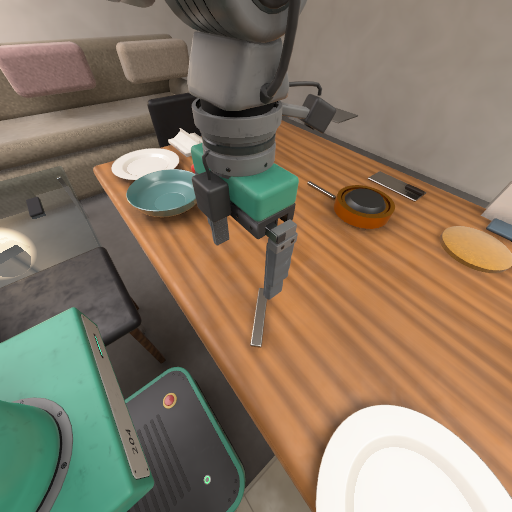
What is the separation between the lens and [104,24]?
7.051 feet

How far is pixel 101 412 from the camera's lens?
29.5 centimetres

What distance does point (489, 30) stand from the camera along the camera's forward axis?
5.364 feet

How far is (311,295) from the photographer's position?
50.6 cm

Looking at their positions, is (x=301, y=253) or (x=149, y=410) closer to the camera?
(x=301, y=253)

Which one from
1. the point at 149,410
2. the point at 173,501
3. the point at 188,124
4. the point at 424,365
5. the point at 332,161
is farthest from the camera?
the point at 188,124

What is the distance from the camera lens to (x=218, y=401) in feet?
3.36

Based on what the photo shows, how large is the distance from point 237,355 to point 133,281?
1263 millimetres

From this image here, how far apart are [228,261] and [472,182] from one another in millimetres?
2668

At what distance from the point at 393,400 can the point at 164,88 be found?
300.0 cm

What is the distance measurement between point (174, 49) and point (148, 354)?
241.2 centimetres

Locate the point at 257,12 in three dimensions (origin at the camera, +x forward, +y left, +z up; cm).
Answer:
(11.6, -0.1, 12.4)

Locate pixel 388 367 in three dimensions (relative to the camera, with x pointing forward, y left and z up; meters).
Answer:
(0.410, -0.240, -0.202)

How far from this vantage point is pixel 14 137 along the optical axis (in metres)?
1.59

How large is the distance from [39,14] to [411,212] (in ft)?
10.50

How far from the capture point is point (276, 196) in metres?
0.18

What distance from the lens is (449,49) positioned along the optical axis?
1.83 metres

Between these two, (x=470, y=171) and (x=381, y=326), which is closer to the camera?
(x=381, y=326)

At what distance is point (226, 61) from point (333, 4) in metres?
3.35

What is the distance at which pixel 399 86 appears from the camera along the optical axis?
86.04 inches

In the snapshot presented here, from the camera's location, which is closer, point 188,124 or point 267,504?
point 267,504

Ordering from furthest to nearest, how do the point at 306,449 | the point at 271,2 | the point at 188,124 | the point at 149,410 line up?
1. the point at 188,124
2. the point at 149,410
3. the point at 306,449
4. the point at 271,2

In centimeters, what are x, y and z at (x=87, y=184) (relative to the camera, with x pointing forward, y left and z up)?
(189.5, 141.0, 59.8)
